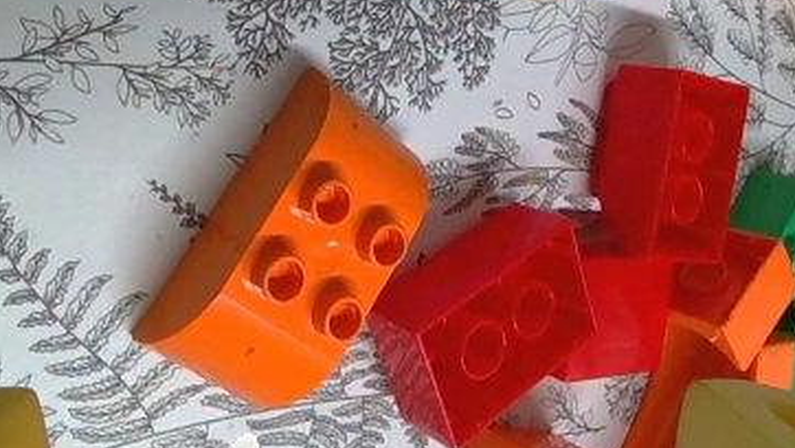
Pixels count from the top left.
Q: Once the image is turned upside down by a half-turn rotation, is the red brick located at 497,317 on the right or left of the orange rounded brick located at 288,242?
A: Left.
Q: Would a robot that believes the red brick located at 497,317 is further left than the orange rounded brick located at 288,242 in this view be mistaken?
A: Yes.
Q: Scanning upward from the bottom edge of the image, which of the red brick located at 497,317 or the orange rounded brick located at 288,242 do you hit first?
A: The red brick.
